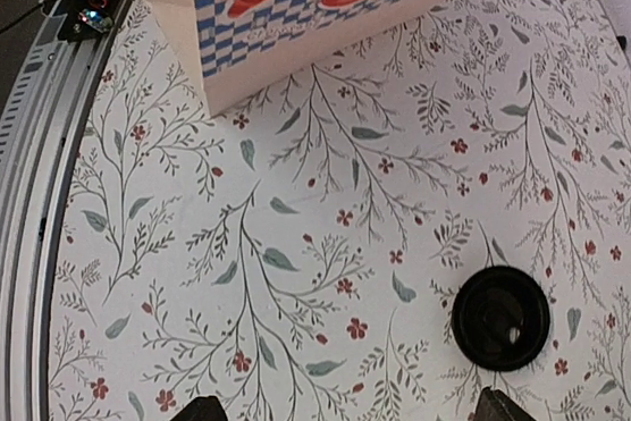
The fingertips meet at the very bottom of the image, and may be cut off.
Only counting the approach direction, the black lid is forward of the fingertip plane by 18 centimeters.
Compared with the fingertips, the black lid sits off to the side by 14 centimeters right.
